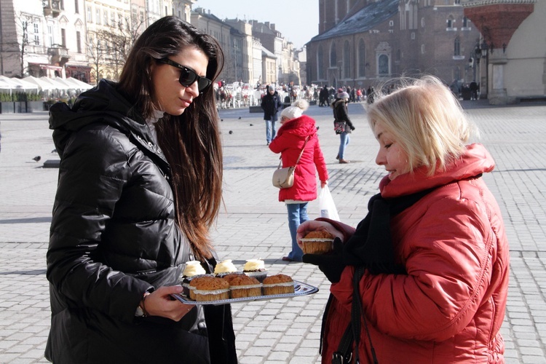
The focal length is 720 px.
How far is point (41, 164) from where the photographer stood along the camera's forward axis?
56.9 ft

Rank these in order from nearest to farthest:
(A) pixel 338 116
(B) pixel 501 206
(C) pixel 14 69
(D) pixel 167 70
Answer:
(D) pixel 167 70
(B) pixel 501 206
(A) pixel 338 116
(C) pixel 14 69

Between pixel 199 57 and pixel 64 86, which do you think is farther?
pixel 64 86

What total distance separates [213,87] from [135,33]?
50.8 meters

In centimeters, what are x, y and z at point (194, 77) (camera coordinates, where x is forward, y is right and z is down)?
(245, -27, -35)

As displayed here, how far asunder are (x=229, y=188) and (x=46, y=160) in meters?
7.30

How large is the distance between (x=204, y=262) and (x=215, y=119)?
0.58m

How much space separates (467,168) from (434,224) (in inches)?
8.2

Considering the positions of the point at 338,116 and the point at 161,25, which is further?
the point at 338,116

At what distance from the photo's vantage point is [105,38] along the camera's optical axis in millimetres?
53000

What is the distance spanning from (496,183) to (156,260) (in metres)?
11.2

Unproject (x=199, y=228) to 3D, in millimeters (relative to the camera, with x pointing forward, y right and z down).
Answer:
(2736, -277, 175)

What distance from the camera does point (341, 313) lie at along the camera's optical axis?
2369mm

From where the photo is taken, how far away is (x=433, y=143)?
6.79 feet

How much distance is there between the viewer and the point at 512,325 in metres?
5.22

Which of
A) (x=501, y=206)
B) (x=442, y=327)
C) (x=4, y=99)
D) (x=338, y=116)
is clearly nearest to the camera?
(x=442, y=327)

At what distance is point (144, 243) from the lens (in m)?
2.24

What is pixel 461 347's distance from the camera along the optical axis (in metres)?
2.06

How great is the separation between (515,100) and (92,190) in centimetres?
4817

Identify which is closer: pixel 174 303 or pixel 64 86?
pixel 174 303

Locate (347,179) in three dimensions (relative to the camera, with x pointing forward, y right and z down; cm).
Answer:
(1365, 141, -5)

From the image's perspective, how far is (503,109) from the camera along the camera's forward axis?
40.5 metres

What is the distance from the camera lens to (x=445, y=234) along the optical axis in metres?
1.97
